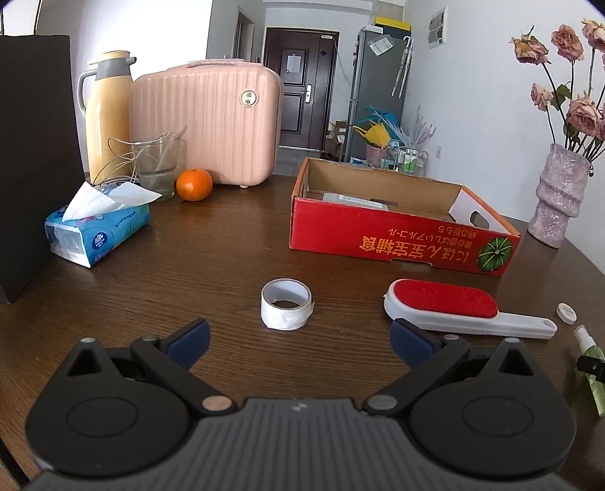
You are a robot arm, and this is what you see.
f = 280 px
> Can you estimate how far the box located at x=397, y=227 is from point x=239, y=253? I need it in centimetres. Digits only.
19.2
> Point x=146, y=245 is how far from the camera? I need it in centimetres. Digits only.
33.0
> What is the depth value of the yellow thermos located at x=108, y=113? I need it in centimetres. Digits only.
44.3
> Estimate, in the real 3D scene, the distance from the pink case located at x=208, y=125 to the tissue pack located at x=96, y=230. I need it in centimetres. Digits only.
28.0
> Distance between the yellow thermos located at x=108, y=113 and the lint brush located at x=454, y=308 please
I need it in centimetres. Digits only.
68.4
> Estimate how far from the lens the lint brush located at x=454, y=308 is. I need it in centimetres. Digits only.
23.7
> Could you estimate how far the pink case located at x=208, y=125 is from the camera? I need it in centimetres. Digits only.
45.1
